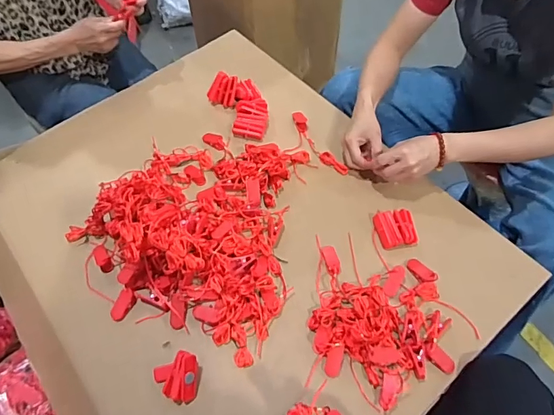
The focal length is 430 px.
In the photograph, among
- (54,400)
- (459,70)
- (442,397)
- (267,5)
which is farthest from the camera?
(267,5)

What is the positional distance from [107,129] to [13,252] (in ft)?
0.936

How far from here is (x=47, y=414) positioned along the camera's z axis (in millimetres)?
682

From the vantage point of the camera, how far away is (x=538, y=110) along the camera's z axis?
0.822 metres

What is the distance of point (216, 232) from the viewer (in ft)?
2.220

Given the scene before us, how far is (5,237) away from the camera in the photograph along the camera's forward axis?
73.0cm

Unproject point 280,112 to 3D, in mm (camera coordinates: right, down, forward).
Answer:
(8, -194, 866)

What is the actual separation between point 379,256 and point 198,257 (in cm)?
29.1

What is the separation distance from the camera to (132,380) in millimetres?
594

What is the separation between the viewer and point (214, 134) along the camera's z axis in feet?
2.727

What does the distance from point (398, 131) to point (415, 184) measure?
8.60 inches

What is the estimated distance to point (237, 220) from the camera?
71.3 centimetres

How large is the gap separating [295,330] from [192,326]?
154 millimetres

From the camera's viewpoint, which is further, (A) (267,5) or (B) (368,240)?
(A) (267,5)

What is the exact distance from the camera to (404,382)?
59.0 cm

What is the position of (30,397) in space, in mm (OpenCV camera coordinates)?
(-397, 307, 686)

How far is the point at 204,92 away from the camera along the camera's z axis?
90.3 centimetres

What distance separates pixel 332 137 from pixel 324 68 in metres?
0.574

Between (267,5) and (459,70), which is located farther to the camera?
(267,5)

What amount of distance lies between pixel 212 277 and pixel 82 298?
0.207m

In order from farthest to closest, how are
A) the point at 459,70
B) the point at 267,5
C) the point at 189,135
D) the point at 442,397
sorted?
the point at 267,5, the point at 459,70, the point at 189,135, the point at 442,397

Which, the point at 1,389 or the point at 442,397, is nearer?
the point at 442,397

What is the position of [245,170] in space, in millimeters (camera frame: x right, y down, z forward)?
(-56, -66, 755)
